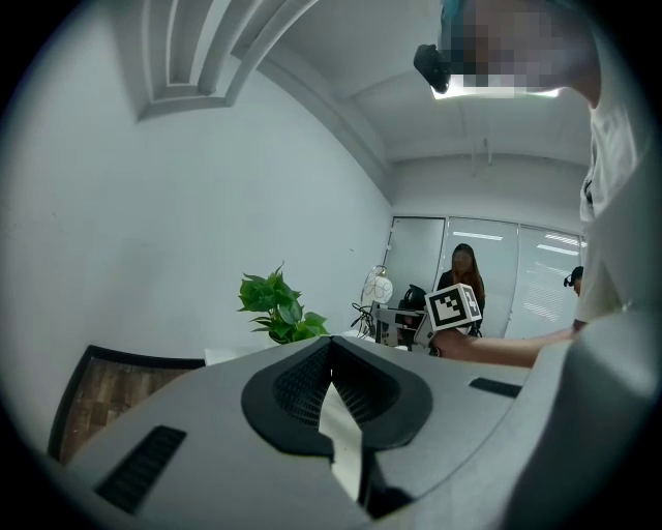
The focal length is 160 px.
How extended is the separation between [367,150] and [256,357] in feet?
9.557

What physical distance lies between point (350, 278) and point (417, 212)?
1683 mm

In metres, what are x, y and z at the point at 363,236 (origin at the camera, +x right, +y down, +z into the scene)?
(0.473, -0.375, 2.169)

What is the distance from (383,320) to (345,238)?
5.391 ft

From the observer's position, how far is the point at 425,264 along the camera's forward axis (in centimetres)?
223.4

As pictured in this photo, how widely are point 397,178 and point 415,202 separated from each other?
699 millimetres

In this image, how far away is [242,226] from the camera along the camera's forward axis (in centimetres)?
103.7

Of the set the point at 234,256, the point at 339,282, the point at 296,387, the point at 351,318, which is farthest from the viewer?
the point at 351,318

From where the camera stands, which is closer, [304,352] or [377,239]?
[304,352]

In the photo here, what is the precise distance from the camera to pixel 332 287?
73.32 inches

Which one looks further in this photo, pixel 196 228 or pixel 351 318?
pixel 351 318

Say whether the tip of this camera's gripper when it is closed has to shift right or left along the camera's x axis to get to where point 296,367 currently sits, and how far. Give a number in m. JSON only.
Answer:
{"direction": "left", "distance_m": 0.026}

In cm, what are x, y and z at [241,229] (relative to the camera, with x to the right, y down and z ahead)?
(-64.3, -24.5, 103.4)

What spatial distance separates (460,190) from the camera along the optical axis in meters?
1.981

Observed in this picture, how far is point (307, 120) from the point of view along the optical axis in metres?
1.218

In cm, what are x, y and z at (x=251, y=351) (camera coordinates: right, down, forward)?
(-24.6, 27.9, 42.4)

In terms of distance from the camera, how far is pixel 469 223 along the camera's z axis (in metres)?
1.881

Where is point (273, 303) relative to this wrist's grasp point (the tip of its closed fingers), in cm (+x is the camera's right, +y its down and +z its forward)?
(-15.3, 5.2, 27.1)

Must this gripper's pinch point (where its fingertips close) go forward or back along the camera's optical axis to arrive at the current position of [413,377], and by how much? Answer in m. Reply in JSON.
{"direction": "back", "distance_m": 0.053}

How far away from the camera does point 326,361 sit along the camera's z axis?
0.316 feet

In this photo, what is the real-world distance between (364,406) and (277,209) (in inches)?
52.59

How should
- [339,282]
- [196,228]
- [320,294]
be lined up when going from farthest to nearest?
[339,282] → [320,294] → [196,228]

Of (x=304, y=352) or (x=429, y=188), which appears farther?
(x=429, y=188)

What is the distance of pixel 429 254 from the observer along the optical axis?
2221 millimetres

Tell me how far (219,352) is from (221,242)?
83.4cm

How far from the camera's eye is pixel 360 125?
1.905m

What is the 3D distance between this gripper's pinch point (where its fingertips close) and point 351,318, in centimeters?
233.6
